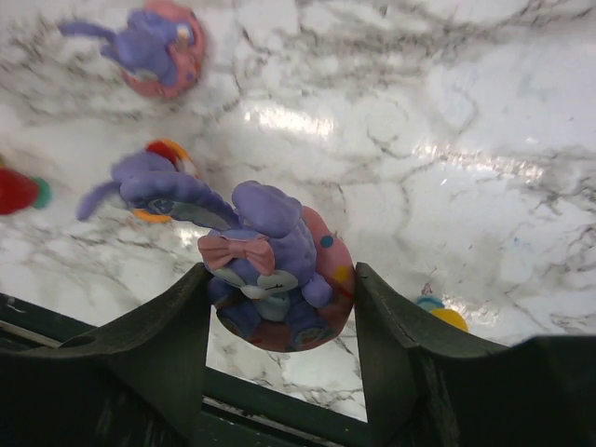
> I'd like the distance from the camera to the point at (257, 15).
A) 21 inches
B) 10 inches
B) 10 inches
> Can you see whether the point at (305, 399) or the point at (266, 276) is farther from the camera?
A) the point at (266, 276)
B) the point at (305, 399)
B) the point at (305, 399)
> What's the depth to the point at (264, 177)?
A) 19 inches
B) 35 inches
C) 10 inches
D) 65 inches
C) 10 inches
